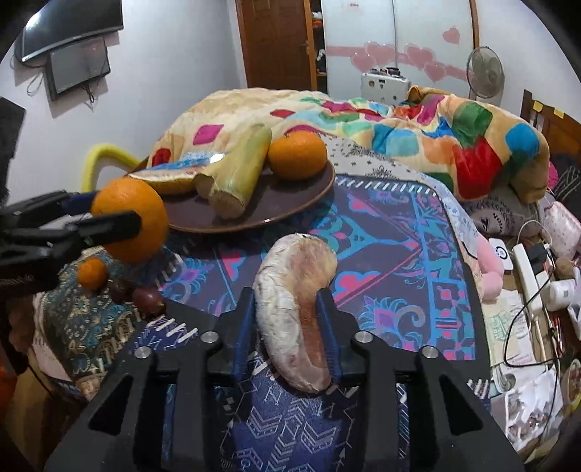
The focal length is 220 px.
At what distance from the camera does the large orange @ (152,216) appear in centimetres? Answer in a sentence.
It's 13.2 centimeters away.

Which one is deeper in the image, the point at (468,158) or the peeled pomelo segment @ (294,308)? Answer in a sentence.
The more distant is the point at (468,158).

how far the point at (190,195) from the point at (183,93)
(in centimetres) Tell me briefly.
Close to 184.8 centimeters.

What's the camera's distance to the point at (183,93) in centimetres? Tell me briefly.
Roughly 145.2 centimeters from the viewpoint.

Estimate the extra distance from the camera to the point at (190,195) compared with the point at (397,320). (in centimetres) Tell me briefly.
Something like 12.2 centimeters.

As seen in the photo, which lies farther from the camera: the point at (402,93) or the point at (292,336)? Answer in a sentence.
The point at (402,93) is more distant.

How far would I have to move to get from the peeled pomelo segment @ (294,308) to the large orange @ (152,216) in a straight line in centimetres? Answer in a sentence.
They're about 10.9 centimeters apart.

